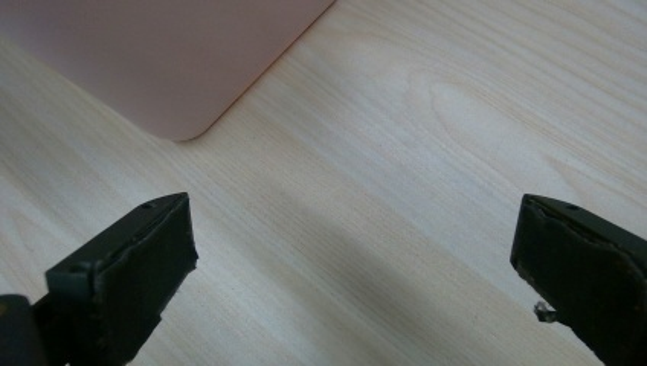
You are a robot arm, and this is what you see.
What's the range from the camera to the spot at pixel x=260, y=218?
163 mm
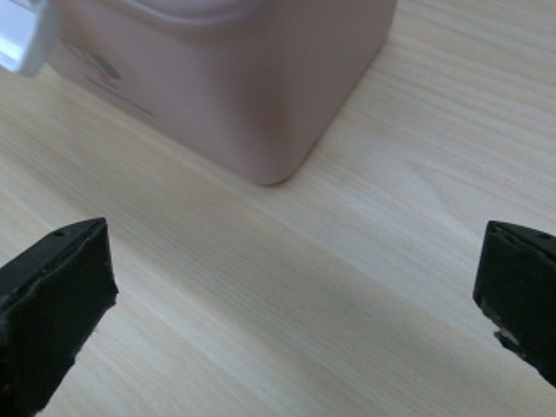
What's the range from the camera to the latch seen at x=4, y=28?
143 mm
